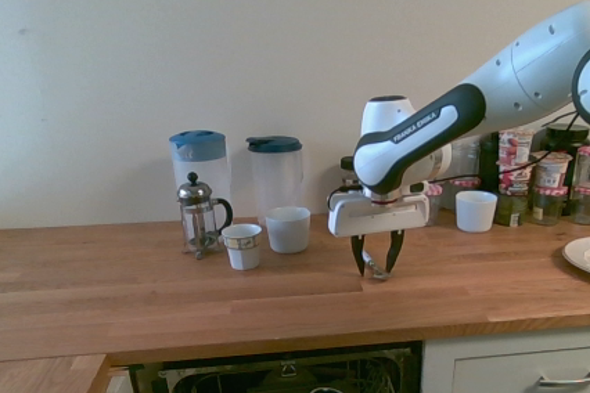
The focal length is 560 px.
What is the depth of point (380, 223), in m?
1.065
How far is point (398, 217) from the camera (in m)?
1.073
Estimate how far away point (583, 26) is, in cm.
63.8
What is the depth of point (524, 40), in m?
0.697
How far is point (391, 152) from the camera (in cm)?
83.5
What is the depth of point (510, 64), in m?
0.712
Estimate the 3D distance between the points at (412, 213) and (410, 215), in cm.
0.4
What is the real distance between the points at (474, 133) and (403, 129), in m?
0.104
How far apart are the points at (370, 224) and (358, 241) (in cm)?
4.2
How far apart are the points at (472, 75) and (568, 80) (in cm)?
13.0
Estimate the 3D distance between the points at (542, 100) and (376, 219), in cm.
41.9
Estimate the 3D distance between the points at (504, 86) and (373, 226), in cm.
40.6
